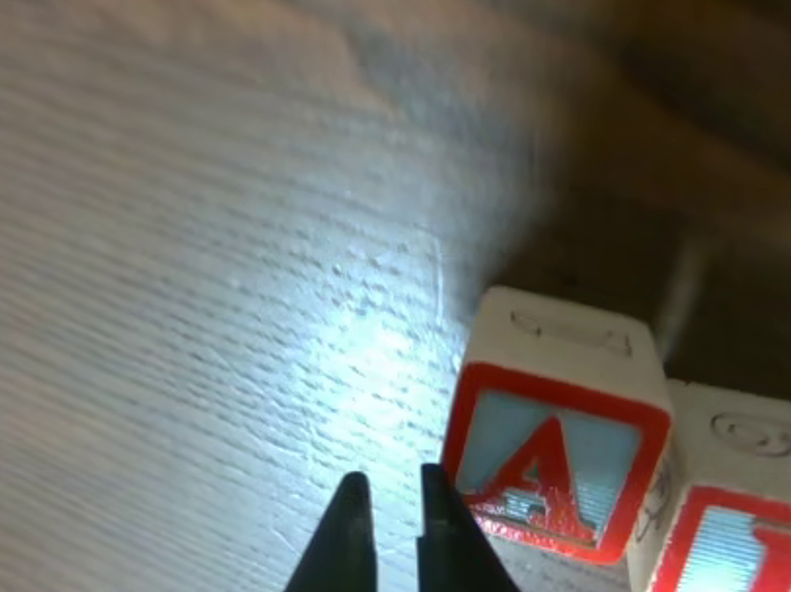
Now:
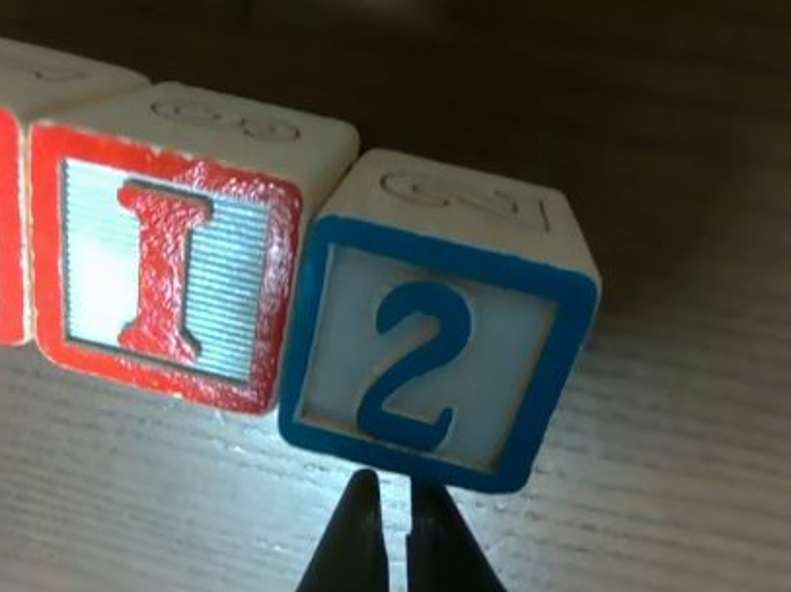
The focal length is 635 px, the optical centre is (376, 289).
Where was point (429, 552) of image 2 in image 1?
on the gripper
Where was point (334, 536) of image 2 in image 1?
on the gripper
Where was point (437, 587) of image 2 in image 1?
on the gripper
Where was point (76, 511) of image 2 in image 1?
out of view
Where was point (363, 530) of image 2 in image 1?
on the gripper
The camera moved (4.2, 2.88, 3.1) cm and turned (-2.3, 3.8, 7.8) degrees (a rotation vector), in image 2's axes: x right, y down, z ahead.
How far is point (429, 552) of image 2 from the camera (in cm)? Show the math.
Match in image 1: it moves with the camera, so can't triangulate
Depth by eye ≈ 6.9 cm
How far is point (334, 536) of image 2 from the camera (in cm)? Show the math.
Match in image 1: it moves with the camera, so can't triangulate
Depth by eye ≈ 7.3 cm
